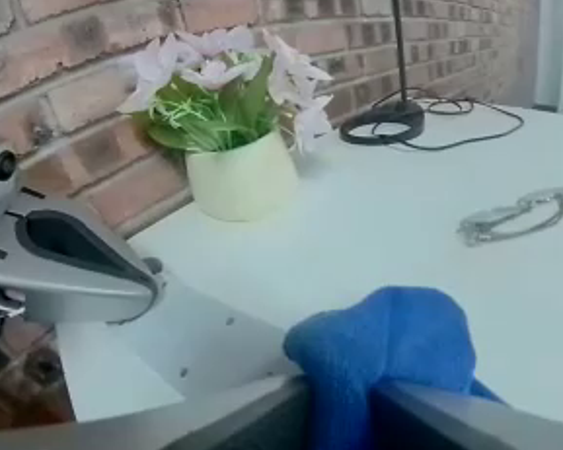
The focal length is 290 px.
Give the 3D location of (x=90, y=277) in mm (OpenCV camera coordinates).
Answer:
(-109, 29, 158)

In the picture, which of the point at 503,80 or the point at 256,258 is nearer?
the point at 256,258

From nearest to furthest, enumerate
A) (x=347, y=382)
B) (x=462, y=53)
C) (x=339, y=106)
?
(x=347, y=382), (x=339, y=106), (x=462, y=53)

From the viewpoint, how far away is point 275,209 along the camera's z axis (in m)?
0.323

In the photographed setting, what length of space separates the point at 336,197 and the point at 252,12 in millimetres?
297

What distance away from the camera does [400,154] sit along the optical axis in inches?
14.77

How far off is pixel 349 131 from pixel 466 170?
239mm

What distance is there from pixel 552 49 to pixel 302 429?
12.928 feet

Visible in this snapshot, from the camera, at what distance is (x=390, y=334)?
101 millimetres

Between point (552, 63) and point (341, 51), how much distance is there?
3.495 metres

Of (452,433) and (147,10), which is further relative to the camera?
(147,10)

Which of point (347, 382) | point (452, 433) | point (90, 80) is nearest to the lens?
point (452, 433)

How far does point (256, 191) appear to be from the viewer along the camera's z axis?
30.5cm

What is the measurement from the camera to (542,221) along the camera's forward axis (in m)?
0.193

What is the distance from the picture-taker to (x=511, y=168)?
0.280 meters

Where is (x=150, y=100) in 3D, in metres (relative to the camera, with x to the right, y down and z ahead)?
(-0.125, -0.115, 0.263)

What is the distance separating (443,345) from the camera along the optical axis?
0.317 ft

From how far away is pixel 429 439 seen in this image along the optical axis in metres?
0.060

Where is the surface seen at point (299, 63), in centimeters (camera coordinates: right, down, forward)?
(1.2, -15.3, 25.8)

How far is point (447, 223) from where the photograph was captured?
0.230m

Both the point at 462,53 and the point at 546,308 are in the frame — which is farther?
the point at 462,53

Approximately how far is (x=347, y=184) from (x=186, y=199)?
0.215 m

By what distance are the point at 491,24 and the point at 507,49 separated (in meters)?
0.456
